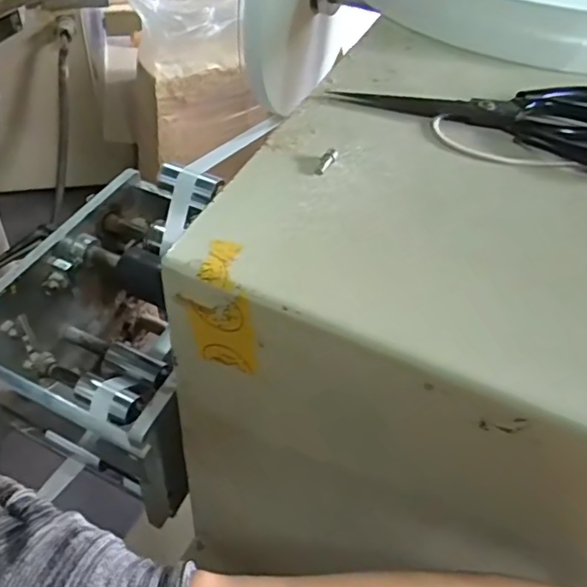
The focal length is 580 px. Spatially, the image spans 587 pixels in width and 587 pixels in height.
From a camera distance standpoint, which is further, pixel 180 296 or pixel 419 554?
pixel 419 554

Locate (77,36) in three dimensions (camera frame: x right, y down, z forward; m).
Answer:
(-0.686, -0.816, 1.769)

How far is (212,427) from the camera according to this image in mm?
441

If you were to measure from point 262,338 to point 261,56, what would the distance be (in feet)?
1.80

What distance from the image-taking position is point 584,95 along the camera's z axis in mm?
458

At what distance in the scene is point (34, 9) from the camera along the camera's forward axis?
5.555ft

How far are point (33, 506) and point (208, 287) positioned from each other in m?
0.14

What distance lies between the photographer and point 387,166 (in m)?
0.40

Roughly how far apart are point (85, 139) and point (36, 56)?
0.968ft

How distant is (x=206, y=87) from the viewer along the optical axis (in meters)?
1.72

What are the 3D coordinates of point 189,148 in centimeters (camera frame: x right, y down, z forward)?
(-33.6, -46.7, 183.4)

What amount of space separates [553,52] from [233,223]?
329mm

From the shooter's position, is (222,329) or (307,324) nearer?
(307,324)

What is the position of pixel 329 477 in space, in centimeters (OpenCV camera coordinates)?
(2.3, 12.6, 41.1)

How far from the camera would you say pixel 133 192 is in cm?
82.8

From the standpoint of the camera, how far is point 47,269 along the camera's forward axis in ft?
2.28

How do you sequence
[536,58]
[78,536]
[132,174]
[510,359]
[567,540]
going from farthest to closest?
[132,174], [536,58], [510,359], [567,540], [78,536]

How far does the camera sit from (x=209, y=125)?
1.80 meters

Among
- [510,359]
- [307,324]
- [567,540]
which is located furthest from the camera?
[510,359]

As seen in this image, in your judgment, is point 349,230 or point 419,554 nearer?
point 349,230

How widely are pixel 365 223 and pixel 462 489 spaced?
166mm

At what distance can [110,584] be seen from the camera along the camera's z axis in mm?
246

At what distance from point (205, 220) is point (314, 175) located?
0.282ft
